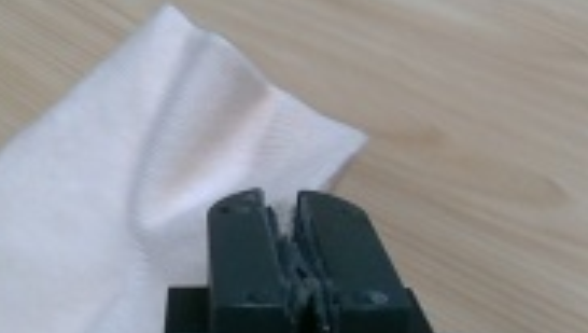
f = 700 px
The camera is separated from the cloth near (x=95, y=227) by 11.9 centimeters.
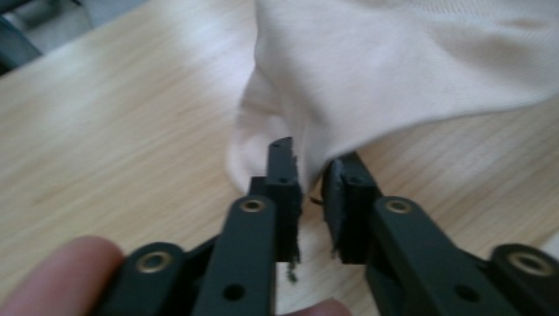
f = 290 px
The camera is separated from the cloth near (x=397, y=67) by 7.7 centimeters.
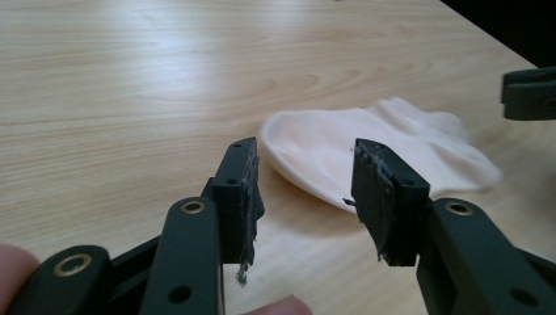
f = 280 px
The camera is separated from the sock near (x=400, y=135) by 21.5 centimeters.
